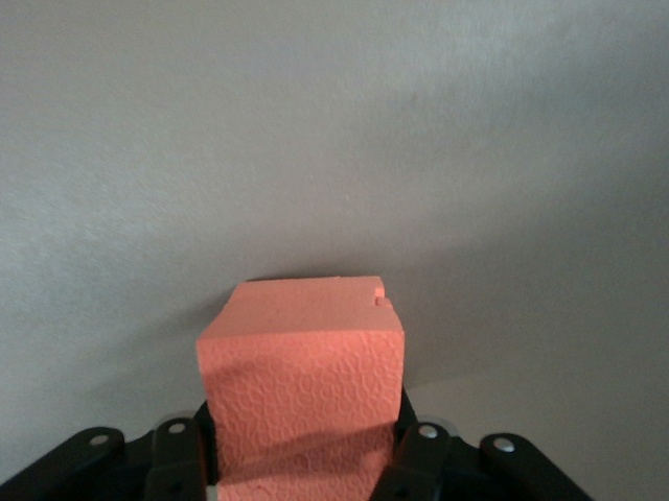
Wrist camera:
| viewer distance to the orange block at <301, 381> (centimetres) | 12.0 |
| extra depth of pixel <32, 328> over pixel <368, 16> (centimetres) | 2.4 |
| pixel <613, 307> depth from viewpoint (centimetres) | 17.6 |
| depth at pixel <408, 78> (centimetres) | 15.5 |
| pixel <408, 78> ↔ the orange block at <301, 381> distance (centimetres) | 11.7 |
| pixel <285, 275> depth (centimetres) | 17.1 |
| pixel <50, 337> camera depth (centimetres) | 17.5 |
